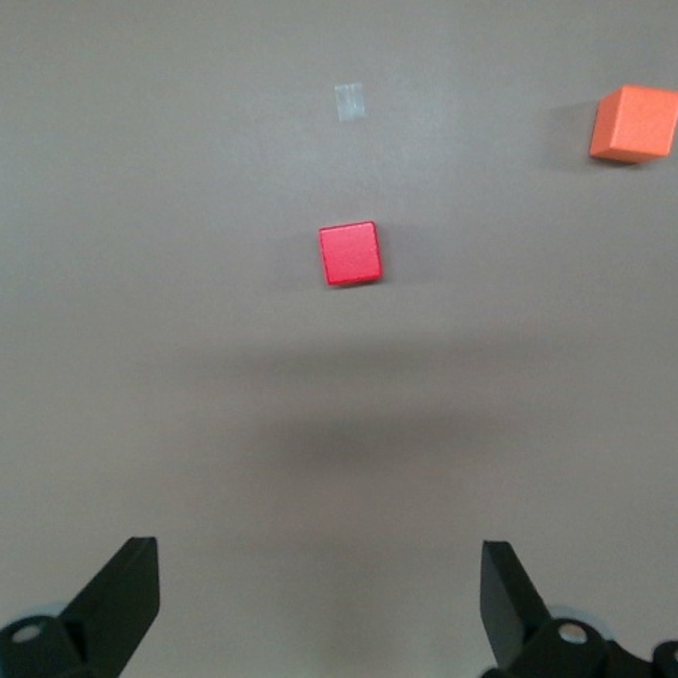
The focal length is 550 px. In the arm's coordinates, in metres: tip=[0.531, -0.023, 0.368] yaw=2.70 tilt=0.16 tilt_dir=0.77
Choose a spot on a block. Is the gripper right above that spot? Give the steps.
Block: pixel (636, 126)
Going straight down, the gripper lands at: (366, 319)
Error right in the picture: about 0.226 m
Error up in the picture: about 0.165 m
Picture right, in the arm's axes = (cos(yaw), sin(yaw)) = (cos(2.70), sin(2.70)) = (-0.904, 0.427)
Picture up, in the arm's axes = (-sin(yaw), cos(yaw)) = (-0.427, -0.904)
Move = error right * picture right + error up * picture up = 0.226 * (-0.904, 0.427) + 0.165 * (-0.427, -0.904) = (-0.275, -0.053) m
New position = tip + move = (0.531, -0.023) + (-0.275, -0.053) = (0.256, -0.076) m
Distance to move = sqrt((-0.275)^2 + (-0.053)^2) = 0.280 m
Lined up (within 0.02 m)? 0.280 >= 0.02, so no
